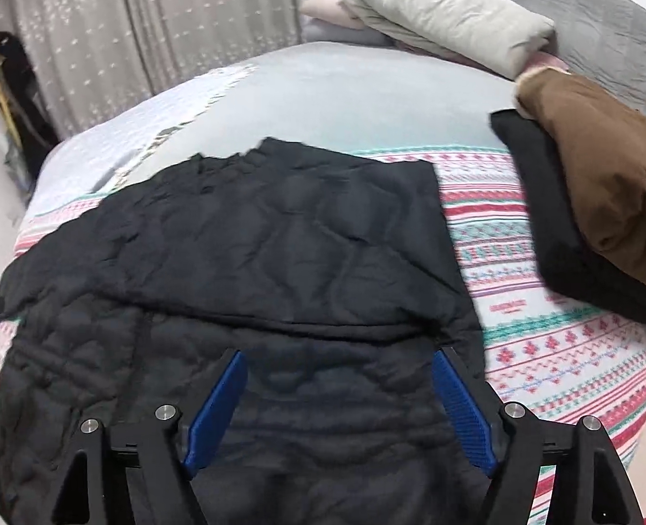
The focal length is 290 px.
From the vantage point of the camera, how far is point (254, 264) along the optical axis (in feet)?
0.833

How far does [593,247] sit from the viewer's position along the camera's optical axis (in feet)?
0.586

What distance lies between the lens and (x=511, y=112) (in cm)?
43.1

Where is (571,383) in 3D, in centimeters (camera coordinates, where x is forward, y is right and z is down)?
(17.5, 21.9, 10.6)

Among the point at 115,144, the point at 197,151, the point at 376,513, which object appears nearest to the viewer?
the point at 376,513

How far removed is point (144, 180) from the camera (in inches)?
18.73

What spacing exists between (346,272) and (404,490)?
0.550ft

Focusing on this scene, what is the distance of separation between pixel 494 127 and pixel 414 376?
1.676 feet

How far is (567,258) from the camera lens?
217 mm

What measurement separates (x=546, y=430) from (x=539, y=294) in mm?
240

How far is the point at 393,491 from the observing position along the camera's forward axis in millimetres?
128

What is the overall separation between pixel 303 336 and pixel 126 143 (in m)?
0.790

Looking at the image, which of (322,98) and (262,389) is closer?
(262,389)

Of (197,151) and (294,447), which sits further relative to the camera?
(197,151)

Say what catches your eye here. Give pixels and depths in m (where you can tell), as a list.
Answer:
- brown garment [626,186]
- bed [349,96]: 0.615 m
- patterned blanket [554,344]: 0.203 m

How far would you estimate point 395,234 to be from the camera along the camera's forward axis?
0.257 m

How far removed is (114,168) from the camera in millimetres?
544

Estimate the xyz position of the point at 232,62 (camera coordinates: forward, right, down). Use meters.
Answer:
(1.848, -0.727, -1.568)
